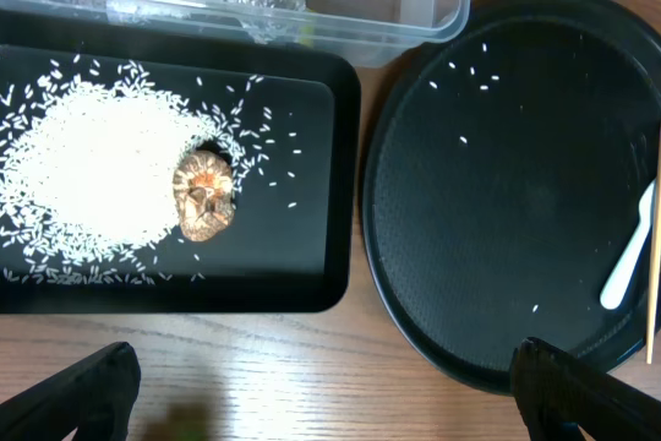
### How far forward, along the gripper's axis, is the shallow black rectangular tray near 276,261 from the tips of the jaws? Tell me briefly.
Approx. 20.4 centimetres.

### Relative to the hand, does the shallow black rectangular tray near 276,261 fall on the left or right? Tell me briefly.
Left.

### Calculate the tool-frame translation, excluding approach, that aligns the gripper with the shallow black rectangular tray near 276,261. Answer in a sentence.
Shift 4.0 centimetres left and 9.9 centimetres down.

